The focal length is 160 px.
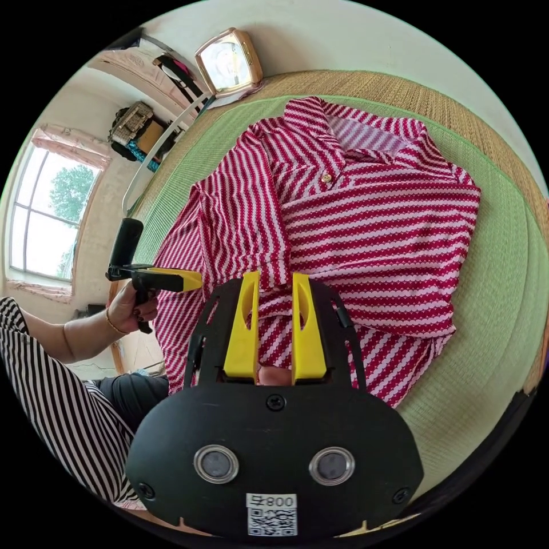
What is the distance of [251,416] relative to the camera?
4.1cm

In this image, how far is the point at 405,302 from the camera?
12.3 centimetres

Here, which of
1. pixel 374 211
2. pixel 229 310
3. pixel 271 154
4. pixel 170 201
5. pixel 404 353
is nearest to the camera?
pixel 229 310

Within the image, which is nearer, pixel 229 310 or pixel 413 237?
pixel 229 310

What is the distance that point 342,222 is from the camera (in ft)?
0.531

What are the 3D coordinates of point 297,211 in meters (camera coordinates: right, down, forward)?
(0.029, -0.083, 0.185)

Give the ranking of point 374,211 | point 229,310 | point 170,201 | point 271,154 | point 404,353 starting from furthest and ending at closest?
point 170,201
point 271,154
point 374,211
point 404,353
point 229,310

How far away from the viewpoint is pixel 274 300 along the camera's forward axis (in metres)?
0.170

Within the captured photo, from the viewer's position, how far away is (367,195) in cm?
14.9

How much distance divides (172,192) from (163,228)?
0.114 metres

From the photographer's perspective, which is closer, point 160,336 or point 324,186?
point 324,186

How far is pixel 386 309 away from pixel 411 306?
27mm

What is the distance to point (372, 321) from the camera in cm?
13.0

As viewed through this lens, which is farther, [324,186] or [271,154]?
[271,154]

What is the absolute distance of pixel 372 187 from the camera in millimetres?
144

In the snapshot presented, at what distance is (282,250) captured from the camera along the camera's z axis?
0.589 ft

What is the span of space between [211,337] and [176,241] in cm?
30.3

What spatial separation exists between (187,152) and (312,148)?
43.8 centimetres

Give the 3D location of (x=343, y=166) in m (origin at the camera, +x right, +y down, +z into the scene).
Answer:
(0.088, -0.144, 0.164)

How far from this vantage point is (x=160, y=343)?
0.270m

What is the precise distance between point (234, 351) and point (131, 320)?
0.241 metres

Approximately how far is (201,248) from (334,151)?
10.02 inches

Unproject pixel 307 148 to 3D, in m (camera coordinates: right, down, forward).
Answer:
(0.052, -0.203, 0.198)
